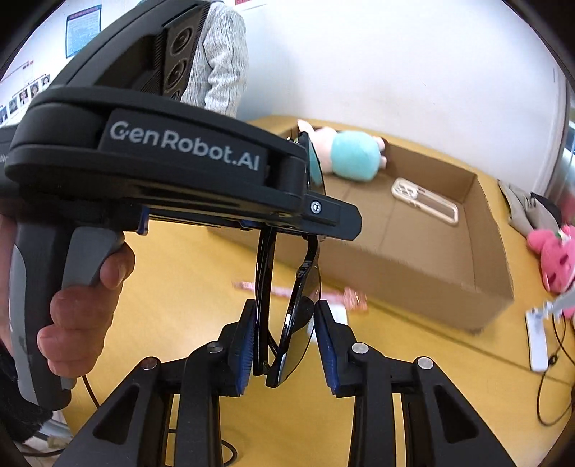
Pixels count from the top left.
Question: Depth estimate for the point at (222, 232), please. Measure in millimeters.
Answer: Around 315 mm.

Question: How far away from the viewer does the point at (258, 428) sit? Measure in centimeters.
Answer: Around 14.6 cm.

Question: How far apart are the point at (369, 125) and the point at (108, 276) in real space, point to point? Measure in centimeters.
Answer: Around 95.1 cm.

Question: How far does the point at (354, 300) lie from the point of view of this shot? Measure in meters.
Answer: Around 0.226 m.

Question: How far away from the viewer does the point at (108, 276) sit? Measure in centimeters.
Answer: Around 6.0 cm.

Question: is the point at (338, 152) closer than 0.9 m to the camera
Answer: Yes.

